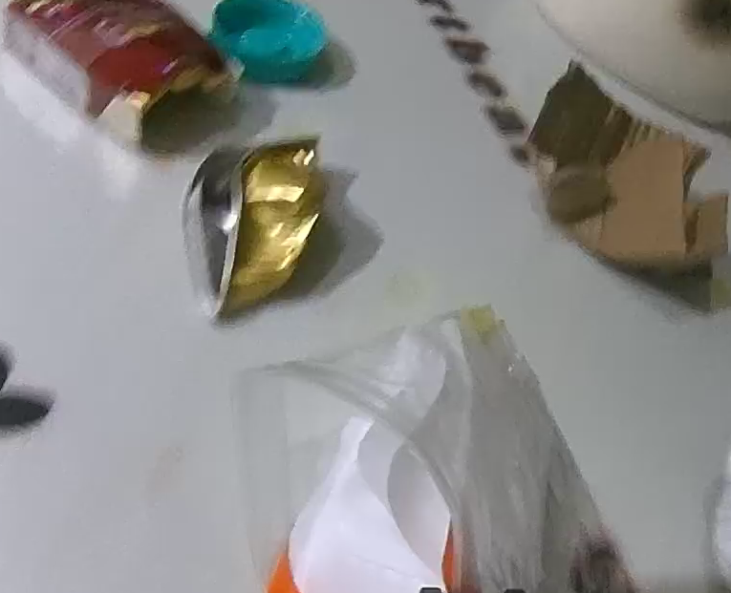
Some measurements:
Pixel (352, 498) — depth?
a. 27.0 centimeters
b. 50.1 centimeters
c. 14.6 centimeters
c. 14.6 centimeters

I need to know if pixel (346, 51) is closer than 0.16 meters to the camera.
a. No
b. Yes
a. No

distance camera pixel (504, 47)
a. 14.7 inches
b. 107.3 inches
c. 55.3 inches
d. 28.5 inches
a. 14.7 inches

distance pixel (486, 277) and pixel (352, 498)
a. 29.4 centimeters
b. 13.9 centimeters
b. 13.9 centimeters

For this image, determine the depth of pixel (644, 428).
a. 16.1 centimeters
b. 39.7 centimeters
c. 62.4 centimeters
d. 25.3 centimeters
d. 25.3 centimeters

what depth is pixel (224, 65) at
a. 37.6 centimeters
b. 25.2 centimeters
b. 25.2 centimeters

